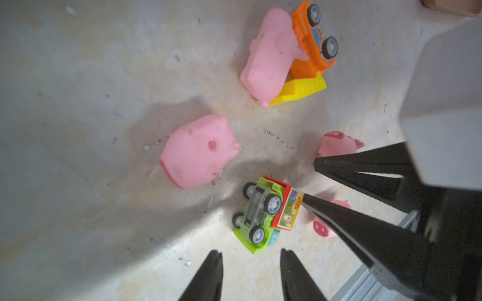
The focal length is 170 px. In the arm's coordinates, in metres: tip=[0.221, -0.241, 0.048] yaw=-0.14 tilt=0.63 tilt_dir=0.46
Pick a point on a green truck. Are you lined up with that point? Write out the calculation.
Green truck: at (260, 216)
Where the gripper would land if it went straight down: (221, 223)
Error right in the image: about 0.018 m
Error up in the image: about 0.012 m
Image right, in the arm's axes = (cos(yaw), sin(yaw)) = (cos(-0.14), sin(-0.14)) = (0.990, -0.140)
Image up, in the arm's axes = (-sin(yaw), cos(yaw)) = (0.140, 0.990)
Move = error right * image right + error up * image up = 0.018 * (0.990, -0.140) + 0.012 * (0.140, 0.990) = (0.019, 0.009) m
Goal = tip + move = (0.221, -0.241) + (0.019, 0.009) = (0.240, -0.232) m
Distance to move = sqrt(0.019^2 + 0.009^2) = 0.021 m
Lined up (within 0.02 m)? 0.021 >= 0.02, so no
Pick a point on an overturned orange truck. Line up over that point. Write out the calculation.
Overturned orange truck: at (313, 44)
Where the gripper would land if it went straight down: (221, 223)
Error right in the image: about 0.051 m
Error up in the image: about 0.114 m
Image right, in the arm's axes = (cos(yaw), sin(yaw)) = (cos(-0.14), sin(-0.14)) = (0.990, -0.140)
Image up, in the arm's axes = (-sin(yaw), cos(yaw)) = (0.140, 0.990)
Move = error right * image right + error up * image up = 0.051 * (0.990, -0.140) + 0.114 * (0.140, 0.990) = (0.066, 0.106) m
Goal = tip + move = (0.221, -0.241) + (0.066, 0.106) = (0.287, -0.135) m
Distance to move = sqrt(0.066^2 + 0.106^2) = 0.125 m
Already lined up (within 0.02 m)? 0.125 >= 0.02, so no
